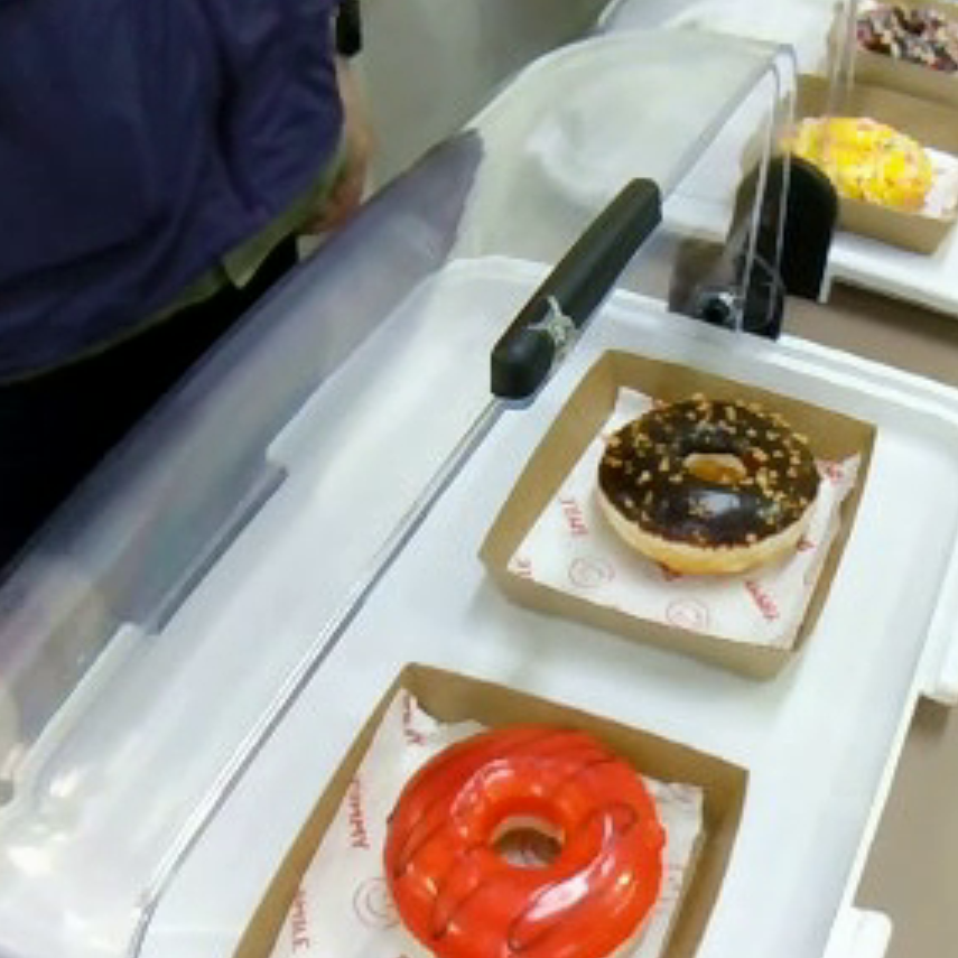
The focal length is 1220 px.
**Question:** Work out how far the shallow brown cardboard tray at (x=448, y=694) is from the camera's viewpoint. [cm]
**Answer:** approximately 43 centimeters

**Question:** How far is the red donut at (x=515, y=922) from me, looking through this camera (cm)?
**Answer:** approximately 37 centimeters

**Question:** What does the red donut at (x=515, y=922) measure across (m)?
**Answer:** approximately 0.09 meters

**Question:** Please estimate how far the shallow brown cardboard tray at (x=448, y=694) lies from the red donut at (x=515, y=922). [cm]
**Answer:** approximately 10 centimeters

